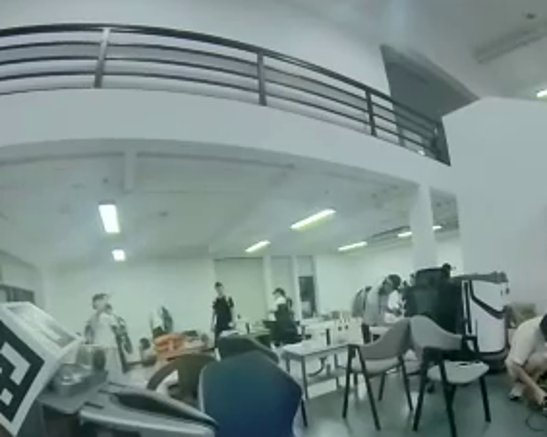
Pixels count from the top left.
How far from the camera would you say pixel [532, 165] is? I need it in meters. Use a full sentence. The camera's distance to pixel [532, 165] comes out to 3.64m.
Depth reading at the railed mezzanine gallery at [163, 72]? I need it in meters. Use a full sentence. Measured from the camera, the railed mezzanine gallery at [163, 72] is 3.24m away.
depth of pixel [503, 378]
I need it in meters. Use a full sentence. In camera coordinates, pixel [503, 378] has a depth of 2.45m.
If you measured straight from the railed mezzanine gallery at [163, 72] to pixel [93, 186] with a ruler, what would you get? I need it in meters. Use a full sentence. The estimated distance from pixel [93, 186] to the railed mezzanine gallery at [163, 72] is 1.70m.
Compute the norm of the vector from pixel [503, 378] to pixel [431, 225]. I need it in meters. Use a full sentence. A string stretched from pixel [503, 378] to pixel [431, 225] would measure 2.48m.
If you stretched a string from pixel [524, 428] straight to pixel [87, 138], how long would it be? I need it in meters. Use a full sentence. The estimated distance from pixel [87, 138] to pixel [524, 428] is 4.45m.
